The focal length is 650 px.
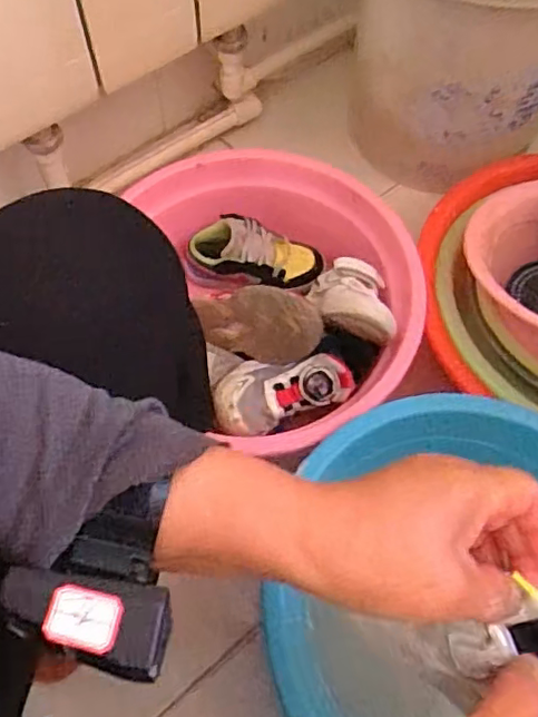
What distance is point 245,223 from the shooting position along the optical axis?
79.1 centimetres

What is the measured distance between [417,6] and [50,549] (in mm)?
625

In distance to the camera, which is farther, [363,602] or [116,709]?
[116,709]

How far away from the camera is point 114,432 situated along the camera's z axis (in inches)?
11.13

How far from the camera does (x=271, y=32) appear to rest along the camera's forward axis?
0.95 meters

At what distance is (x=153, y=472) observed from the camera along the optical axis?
279mm

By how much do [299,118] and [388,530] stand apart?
2.733 ft

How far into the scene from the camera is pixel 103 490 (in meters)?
0.27

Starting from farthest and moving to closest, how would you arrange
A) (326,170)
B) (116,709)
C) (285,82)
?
(285,82) > (326,170) > (116,709)

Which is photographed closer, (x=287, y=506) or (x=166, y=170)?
(x=287, y=506)

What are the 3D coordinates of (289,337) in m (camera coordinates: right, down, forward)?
(0.021, -0.024, 0.695)

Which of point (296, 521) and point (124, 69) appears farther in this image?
point (124, 69)

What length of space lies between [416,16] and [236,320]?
14.80 inches

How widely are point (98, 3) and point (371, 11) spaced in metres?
0.31

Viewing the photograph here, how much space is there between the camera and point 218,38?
78.5 centimetres

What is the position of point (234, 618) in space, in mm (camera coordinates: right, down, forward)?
(-35, 253, 680)

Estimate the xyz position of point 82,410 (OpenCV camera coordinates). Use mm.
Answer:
(-82, 22, 289)

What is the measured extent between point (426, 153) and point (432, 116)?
0.233 ft

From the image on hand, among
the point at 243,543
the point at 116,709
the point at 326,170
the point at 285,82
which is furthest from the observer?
the point at 285,82

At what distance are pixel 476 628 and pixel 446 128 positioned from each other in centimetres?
63.6

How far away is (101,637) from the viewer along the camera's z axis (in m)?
0.27

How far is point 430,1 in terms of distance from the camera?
0.63 metres

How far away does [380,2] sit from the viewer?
2.282 ft
